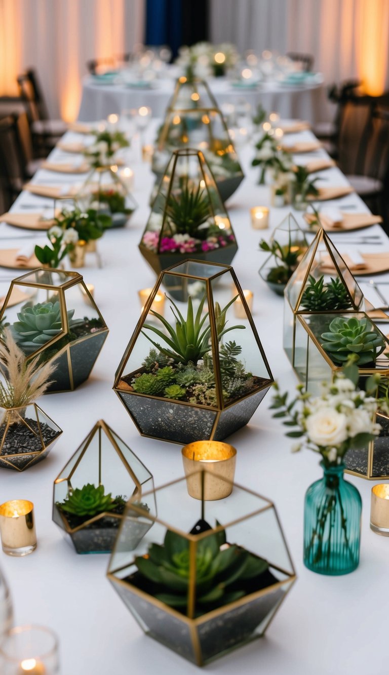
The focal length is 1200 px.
Question: In this image, is the gold-framed terrarium @ 204,570 over 3 metres away from the camera? (yes/no)
Answer: No.

Question: The spot at 379,547 is it farther from camera than the spot at 47,314? (yes/no)
Answer: No.

Question: Depth to the teal glass vase @ 332,524, please. Roughly is fine.
Answer: 1.4 metres.

Question: How much distance separates the camera from the gold votive candle holder @ 212,466? Roughly is fine.
Answer: 1.5 metres.

Question: Report the point-to-point distance between the gold-framed terrarium @ 204,570 and the gold votive candle holder @ 212,466. Roughly is fine.
Answer: 0.3 metres.

Question: is the camera less than 0.8 metres away from the spot at 33,558
(yes/no)
Answer: No.

Question: Please report the distance between the lens and the spot at 16,430. Roughly is fine.
Answer: 1.6 metres.

Question: Quick check: how far is the teal glass vase @ 332,524 from the spot at 47,314? Roughly is fine.
Answer: 0.6 metres.

